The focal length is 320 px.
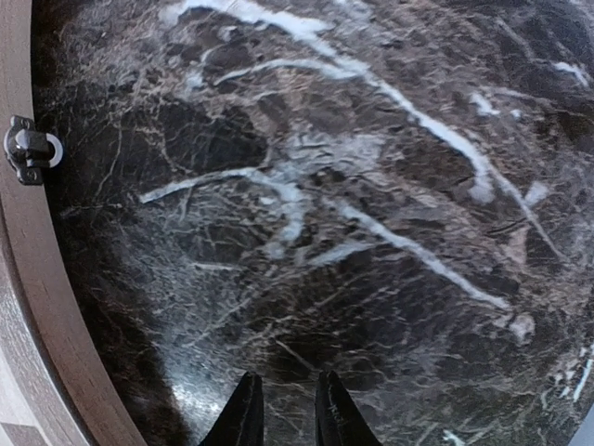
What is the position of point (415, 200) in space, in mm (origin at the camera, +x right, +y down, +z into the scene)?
(43, -8, 102)

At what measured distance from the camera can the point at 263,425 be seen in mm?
106

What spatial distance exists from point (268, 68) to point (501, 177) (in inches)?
3.74

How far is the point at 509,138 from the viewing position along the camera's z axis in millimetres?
101

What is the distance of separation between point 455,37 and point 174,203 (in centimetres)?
12.4

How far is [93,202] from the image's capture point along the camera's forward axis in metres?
0.102

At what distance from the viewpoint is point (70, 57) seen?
3.92 inches

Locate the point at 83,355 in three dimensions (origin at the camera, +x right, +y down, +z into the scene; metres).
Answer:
(-0.071, 0.046, 0.088)

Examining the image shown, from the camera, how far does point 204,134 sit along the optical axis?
0.101 m

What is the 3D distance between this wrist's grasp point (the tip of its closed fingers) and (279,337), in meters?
0.017

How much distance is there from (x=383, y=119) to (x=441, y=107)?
0.078 feet

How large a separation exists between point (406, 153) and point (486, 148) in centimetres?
3.4

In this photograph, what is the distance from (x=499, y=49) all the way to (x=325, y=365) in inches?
5.68

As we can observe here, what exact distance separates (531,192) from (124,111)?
160mm

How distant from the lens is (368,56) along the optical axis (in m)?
0.100

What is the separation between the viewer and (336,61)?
10.0 cm

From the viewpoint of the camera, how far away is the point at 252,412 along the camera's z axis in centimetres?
7.9

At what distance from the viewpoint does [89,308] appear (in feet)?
0.342

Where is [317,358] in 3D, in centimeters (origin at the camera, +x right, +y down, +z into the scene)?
(1.0, 4.7, 10.5)

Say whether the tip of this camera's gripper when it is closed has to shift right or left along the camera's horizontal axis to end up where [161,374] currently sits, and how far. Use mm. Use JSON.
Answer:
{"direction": "left", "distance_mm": 48}

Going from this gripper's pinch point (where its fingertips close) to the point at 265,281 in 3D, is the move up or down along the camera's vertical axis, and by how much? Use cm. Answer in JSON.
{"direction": "up", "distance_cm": 3.3}

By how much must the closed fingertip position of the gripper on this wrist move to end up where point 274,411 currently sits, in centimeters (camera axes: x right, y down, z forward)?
(-0.6, 1.9, 1.2)
